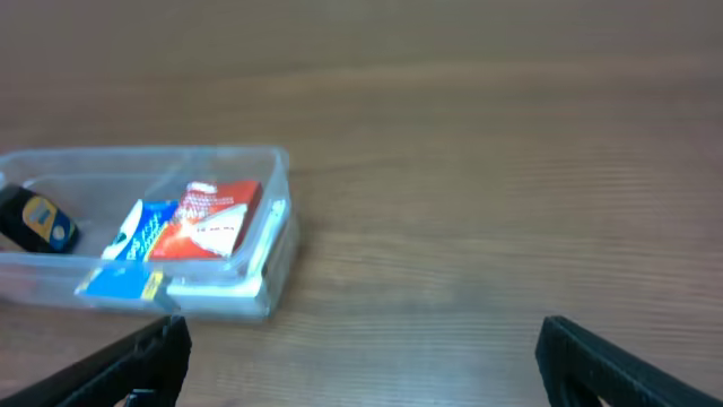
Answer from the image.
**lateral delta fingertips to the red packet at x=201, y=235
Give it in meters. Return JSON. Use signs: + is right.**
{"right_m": -0.129}

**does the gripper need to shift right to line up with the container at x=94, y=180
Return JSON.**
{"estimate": false}

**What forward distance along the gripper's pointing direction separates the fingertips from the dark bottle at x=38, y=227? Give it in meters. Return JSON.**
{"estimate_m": 0.262}

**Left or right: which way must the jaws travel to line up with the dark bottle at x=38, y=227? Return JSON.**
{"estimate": "left"}

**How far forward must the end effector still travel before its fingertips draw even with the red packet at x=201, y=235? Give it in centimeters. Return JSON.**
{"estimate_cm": 18.7}

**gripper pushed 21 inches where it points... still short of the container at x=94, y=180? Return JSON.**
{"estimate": false}

